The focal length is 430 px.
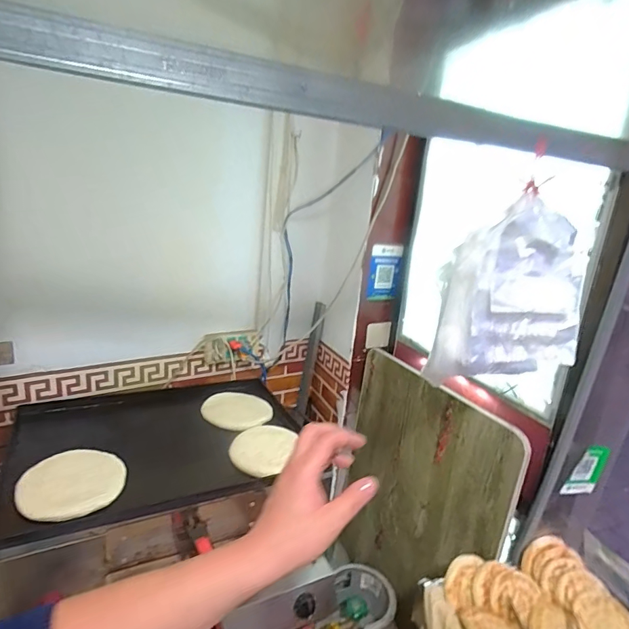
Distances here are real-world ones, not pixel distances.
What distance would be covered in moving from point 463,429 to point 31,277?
1103 mm

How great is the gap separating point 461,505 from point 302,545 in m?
0.79

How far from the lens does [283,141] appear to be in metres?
1.37

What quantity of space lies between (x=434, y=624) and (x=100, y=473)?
2.389 ft

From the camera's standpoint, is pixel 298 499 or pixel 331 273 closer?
pixel 298 499

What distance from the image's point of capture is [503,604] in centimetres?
86.4

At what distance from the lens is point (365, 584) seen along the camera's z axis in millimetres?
1185

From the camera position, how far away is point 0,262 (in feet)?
3.19

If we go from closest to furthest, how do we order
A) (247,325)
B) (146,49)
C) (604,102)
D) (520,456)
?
1. (146,49)
2. (520,456)
3. (604,102)
4. (247,325)

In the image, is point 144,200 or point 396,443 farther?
point 396,443

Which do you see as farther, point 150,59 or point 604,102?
point 604,102

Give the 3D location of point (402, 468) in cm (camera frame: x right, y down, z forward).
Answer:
(26.2, 46.1, 127.5)

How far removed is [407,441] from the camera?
49.33 inches

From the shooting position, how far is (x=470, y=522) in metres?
1.02

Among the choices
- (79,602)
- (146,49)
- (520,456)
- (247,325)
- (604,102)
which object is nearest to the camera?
(79,602)

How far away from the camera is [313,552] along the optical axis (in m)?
0.41

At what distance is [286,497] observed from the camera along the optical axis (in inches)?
17.19

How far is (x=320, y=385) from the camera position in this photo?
166.4 centimetres

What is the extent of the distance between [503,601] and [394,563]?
1.559 ft

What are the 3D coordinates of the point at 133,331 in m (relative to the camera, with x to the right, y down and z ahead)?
(-0.531, 0.051, 1.249)

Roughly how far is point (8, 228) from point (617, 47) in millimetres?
1448

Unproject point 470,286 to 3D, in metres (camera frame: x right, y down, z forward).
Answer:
(0.245, -0.044, 0.668)

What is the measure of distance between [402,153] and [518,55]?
0.38 metres
